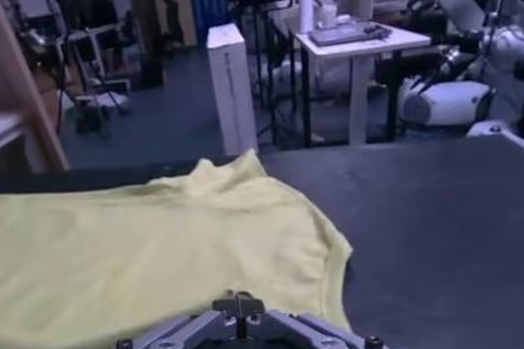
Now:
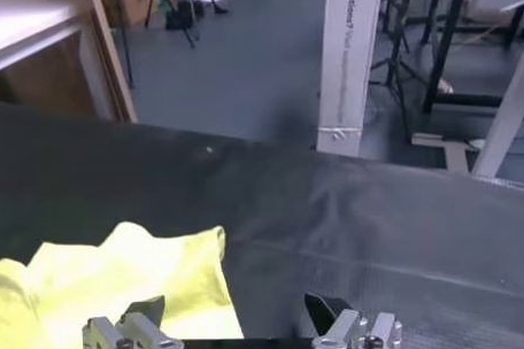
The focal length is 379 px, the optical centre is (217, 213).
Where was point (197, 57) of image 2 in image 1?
[111, 151]
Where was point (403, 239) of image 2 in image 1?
[281, 177]
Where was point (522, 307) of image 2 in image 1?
[334, 186]
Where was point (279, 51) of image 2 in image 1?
[182, 134]
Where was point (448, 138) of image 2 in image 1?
hidden
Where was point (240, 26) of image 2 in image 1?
[144, 121]
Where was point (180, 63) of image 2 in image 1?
[97, 158]
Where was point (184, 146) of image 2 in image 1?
[150, 168]
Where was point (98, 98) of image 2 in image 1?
hidden
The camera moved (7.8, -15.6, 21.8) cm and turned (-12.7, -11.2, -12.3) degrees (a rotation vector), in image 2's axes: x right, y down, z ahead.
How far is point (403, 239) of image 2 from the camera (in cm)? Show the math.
Same point in image 1: (281, 177)
Lens distortion: small
Without the rotation = (281, 177) rotated by (12.7, 11.2, 12.3) degrees = (382, 109)
Shift in y = 109 − 239 = -130 px
Pixels from centre = 109 − 213 = -104 px
Depth = (focal length × move down − pixels from centre × move ahead) ÷ shift = (379 × (-15.6) − (-104) × 21.8) ÷ (-130) = (-5912.4 − (-2267.2)) ÷ (-130) = -3645.2 ÷ (-130) = 28.0 cm
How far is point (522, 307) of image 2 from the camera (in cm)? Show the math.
Same point in image 1: (334, 186)
Lens distortion: small
Without the rotation = (334, 186) rotated by (12.7, 11.2, 12.3) degrees = (441, 131)
Shift in y = 131 − 307 = -176 px
Pixels from centre = 131 − 213 = -82 px
Depth = (focal length × move down − pixels from centre × move ahead) ÷ shift = (379 × (-15.6) − (-82) × 21.8) ÷ (-176) = (-5912.4 − (-1787.6)) ÷ (-176) = -4124.8 ÷ (-176) = 23.4 cm
